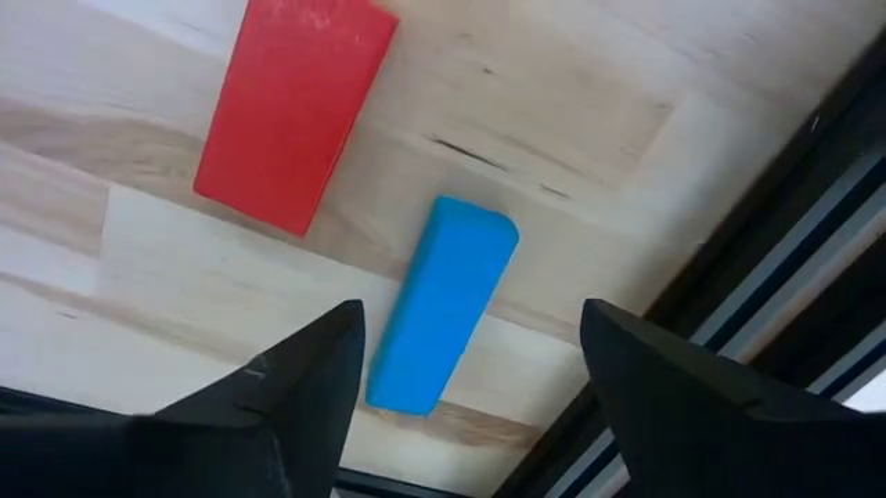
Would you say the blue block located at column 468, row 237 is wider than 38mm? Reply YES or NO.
NO
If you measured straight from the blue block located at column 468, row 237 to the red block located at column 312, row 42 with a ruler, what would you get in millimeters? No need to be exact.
59
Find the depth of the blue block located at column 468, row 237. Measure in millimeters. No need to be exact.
120
